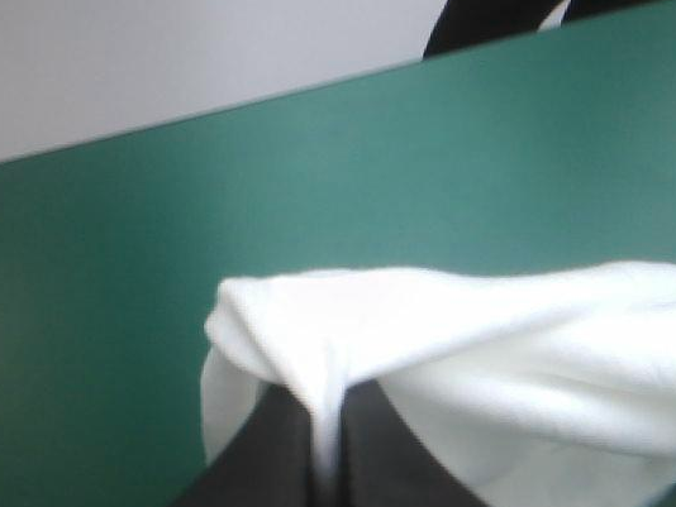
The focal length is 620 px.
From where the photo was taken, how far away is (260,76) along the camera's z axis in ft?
5.41

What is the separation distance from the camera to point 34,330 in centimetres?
47.6

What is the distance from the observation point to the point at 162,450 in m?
0.44

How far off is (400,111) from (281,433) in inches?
20.19

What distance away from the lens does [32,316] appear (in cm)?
48.1

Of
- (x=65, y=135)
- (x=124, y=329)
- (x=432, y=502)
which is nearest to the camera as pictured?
(x=432, y=502)

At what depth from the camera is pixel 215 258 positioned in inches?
19.86

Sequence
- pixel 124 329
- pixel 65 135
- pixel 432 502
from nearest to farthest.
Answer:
pixel 432 502
pixel 124 329
pixel 65 135

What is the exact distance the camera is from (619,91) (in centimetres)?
58.2

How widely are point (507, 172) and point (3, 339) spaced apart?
425 millimetres

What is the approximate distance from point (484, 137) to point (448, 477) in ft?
1.68

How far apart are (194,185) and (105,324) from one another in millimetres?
137

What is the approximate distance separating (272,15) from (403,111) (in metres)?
1.29

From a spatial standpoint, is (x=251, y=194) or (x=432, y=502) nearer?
(x=432, y=502)

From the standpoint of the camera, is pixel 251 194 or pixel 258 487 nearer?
pixel 258 487

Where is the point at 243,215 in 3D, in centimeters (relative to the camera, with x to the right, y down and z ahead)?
(-7.9, -3.2, 52.2)

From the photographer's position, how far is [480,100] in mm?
576

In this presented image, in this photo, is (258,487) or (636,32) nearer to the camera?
(258,487)

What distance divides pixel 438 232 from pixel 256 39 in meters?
1.34

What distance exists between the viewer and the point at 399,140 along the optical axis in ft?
1.83

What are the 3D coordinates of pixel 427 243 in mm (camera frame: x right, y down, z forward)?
(73, -8, 511)

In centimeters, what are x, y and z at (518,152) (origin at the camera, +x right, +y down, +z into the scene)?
(15.8, -8.9, 55.1)

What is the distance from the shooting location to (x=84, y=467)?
43.4cm
